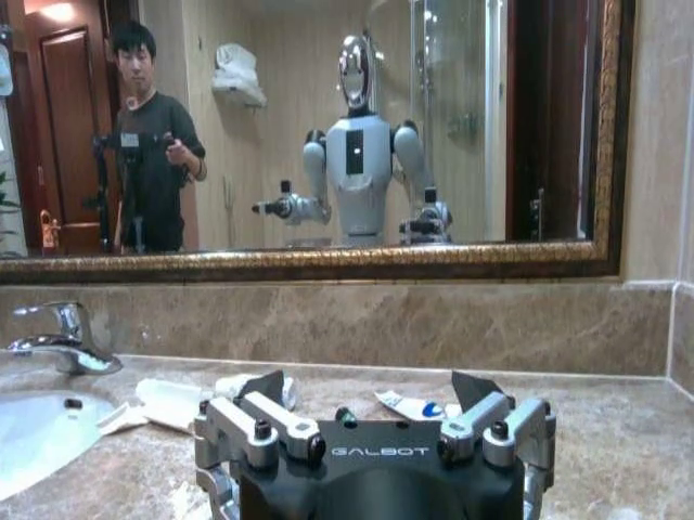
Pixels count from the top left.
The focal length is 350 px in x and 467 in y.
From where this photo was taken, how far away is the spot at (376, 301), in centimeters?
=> Around 67.8 centimeters.
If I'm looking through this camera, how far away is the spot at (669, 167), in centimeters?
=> I'd say 53.8 centimeters.
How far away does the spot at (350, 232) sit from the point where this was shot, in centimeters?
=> I'd say 147.7 centimeters.
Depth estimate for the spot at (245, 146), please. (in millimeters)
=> Close to 2703 millimeters.
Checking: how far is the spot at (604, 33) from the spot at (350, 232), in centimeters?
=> I'd say 105.2 centimeters.
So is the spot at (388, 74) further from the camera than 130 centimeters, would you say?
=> yes
